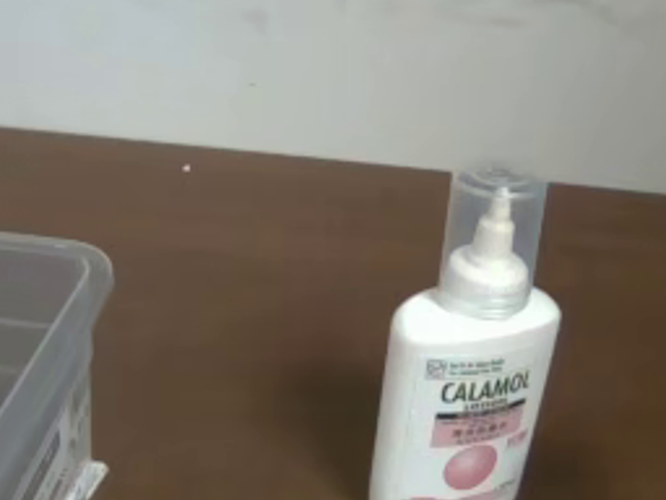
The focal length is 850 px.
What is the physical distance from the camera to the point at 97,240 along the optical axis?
0.496m

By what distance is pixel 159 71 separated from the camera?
23.80 inches

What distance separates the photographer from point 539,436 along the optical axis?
0.375 meters

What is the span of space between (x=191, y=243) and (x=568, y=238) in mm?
243

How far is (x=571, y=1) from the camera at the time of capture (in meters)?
0.567

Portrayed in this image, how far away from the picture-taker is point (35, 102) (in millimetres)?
620

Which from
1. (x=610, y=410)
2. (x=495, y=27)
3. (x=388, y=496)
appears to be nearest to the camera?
(x=388, y=496)

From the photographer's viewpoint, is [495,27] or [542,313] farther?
[495,27]

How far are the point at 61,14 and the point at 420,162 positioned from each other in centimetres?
27.3

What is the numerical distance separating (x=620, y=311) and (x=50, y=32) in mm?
423

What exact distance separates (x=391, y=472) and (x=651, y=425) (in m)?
0.153

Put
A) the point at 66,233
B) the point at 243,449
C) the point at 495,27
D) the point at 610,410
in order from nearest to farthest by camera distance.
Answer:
the point at 243,449, the point at 610,410, the point at 66,233, the point at 495,27

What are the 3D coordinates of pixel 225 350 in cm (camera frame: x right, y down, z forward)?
(-5.2, 4.9, 41.4)

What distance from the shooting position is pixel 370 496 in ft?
1.058

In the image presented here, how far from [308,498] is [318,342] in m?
0.107

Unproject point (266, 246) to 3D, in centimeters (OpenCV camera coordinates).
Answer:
(-3.9, -0.2, 50.7)

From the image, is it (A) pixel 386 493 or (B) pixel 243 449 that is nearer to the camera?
(A) pixel 386 493

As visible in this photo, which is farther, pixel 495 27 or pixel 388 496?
pixel 495 27

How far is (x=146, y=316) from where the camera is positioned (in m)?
0.433

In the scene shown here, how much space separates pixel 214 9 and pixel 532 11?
0.217 metres

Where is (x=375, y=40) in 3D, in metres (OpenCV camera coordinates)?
(0.030, -0.145, 0.587)

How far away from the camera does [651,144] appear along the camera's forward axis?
60.9 centimetres

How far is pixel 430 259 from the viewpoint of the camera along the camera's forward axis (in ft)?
1.673
